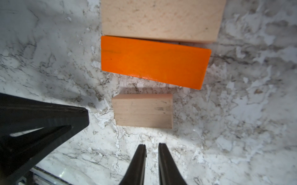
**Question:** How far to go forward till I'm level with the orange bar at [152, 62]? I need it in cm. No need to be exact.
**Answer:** Around 2 cm forward.

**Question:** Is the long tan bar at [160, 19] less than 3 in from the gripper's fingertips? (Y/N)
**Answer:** N

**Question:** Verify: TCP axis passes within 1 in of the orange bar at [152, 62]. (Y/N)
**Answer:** N

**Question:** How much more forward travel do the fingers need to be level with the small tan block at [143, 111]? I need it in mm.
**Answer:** 16 mm forward.

